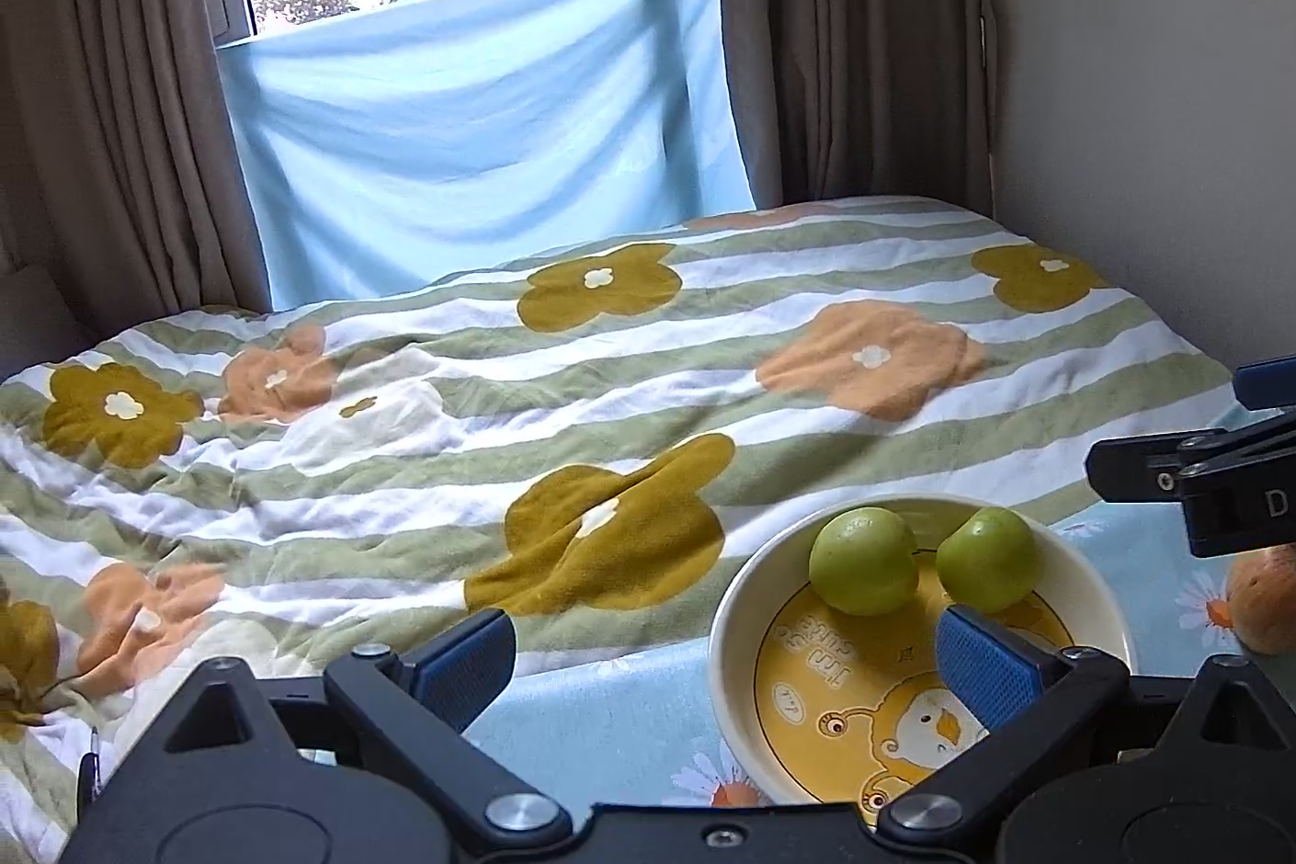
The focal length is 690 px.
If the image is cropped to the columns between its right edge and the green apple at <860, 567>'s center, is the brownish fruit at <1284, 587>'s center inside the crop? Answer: Yes
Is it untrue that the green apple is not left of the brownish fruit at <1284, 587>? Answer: Yes
